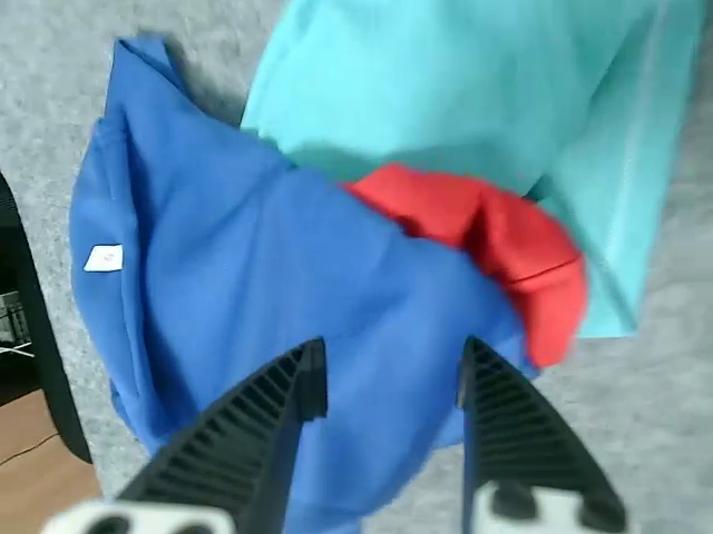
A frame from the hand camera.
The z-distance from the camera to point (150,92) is 9.0 inches.
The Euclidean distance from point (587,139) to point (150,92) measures 7.2 inches.
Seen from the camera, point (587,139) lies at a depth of 7.1 inches.
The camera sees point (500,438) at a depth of 3.5 inches.
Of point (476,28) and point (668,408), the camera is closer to point (476,28).
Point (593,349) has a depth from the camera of 8.2 inches.
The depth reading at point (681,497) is 8.5 inches.
